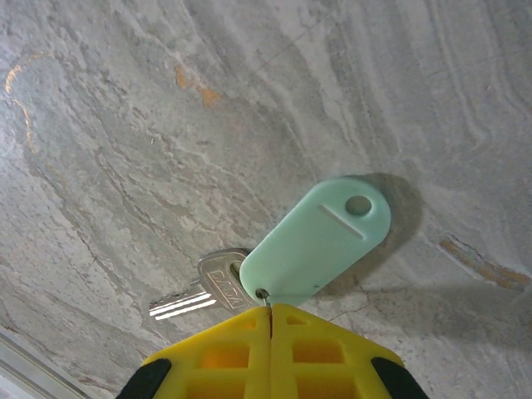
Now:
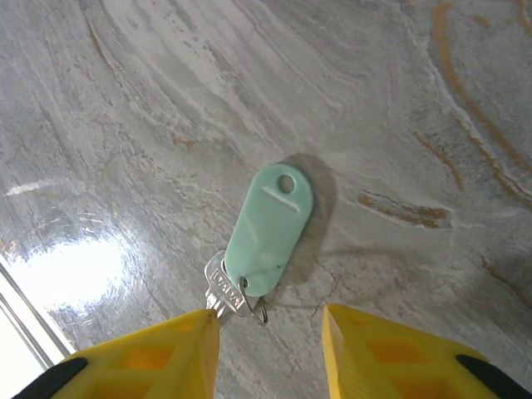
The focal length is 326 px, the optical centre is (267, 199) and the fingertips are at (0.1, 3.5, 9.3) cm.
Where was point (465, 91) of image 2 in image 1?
out of view
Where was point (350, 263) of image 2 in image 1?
[394, 292]
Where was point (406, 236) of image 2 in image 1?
[471, 286]
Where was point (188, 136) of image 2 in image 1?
[209, 83]
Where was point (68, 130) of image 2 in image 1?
out of view
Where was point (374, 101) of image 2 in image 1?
[530, 149]
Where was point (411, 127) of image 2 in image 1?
out of view
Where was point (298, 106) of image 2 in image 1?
[423, 113]
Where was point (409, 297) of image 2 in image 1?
[440, 329]
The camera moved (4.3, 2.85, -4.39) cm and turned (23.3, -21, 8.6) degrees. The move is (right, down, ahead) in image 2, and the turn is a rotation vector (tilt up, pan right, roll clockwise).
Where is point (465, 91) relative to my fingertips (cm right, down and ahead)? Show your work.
Match in image 1: out of view, so can't triangulate
Depth by eye ≈ 7.5 cm
Right of the camera = (x - centre x) × depth / focal length = (465 - 267) × 7.5 / 326 = 4.6 cm
Down from the camera = (y - centre y) × depth / focal length = (91 - 199) × 7.5 / 326 = -2.5 cm
From the fingertips = (right, down, depth) - fingertips = (4.6, -2.5, 7.5) - (0.1, 3.5, 9.3) = (4.5, -6.0, -1.8) cm
Is that point where the fingertips would close? no
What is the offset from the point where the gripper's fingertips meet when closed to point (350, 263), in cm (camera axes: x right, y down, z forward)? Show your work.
Match in image 1: (394, 292)
Lens distortion: small
Without the rotation = (394, 292) rotated by (-23.3, 21, -8.6) degrees = (669, 483)
Shift in x = 669 - 350 = 319 px
Pixels from centre = 669 - 267 = 402 px
Depth = (focal length × move right - pixels from centre × move ahead) / shift = (326 × 4.3 - 402 × (-4.39)) / 319 = (1401.8 - (-1764.78)) / 319 = 3166.58 / 319 = 9.9 cm
Right of the camera = (x - centre x) × depth / focal length = (350 - 267) × 9.9 / 326 = 2.5 cm
Down from the camera = (y - centre y) × depth / focal length = (263 - 199) × 9.9 / 326 = 1.9 cm
From the fingertips = (right, down, depth) - fingertips = (2.5, 1.9, 9.9) - (0.1, 3.5, 9.3) = (2.4, -1.6, 0.6) cm
Is that point where the fingertips would close? maybe
